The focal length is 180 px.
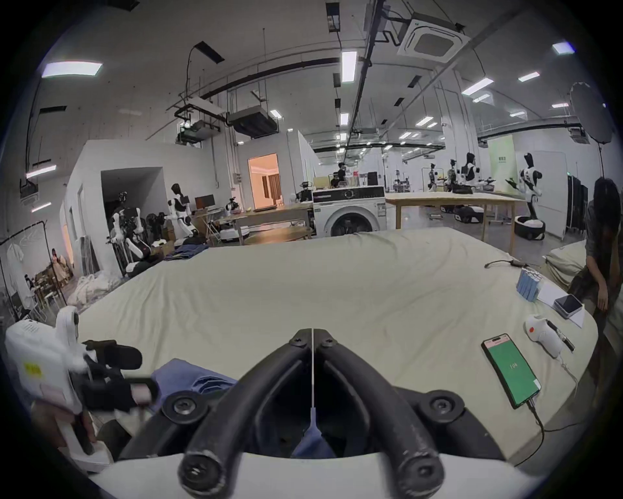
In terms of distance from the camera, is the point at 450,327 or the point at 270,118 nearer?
the point at 450,327

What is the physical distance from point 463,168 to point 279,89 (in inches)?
262.19

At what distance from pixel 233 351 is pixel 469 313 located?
1.746ft

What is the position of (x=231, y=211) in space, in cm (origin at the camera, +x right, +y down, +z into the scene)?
(-165.0, -78.7, 352.3)

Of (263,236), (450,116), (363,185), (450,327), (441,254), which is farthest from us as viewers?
(450,116)

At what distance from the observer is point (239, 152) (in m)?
5.799

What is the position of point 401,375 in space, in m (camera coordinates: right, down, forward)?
(0.144, 0.203, 0.229)

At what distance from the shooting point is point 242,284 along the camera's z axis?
624 millimetres

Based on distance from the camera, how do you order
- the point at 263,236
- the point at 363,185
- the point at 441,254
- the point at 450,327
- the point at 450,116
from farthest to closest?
the point at 450,116, the point at 263,236, the point at 363,185, the point at 441,254, the point at 450,327

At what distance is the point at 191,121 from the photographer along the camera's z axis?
394.3 cm

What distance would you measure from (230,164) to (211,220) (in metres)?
2.507

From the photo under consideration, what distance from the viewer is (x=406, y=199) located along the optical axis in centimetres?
130.4

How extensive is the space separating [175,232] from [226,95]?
465.3 centimetres

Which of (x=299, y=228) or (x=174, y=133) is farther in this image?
(x=174, y=133)

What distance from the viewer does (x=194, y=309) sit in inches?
18.81

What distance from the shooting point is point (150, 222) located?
3.465 metres

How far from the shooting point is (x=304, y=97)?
601.7cm

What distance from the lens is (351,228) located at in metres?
1.496

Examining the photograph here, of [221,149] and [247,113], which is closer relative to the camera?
[247,113]

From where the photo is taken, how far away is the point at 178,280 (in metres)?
0.689

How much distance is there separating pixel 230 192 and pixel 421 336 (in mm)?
6477

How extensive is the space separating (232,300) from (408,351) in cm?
49.0

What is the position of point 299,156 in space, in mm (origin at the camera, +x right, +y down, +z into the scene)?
(-423, -3191, 5834)
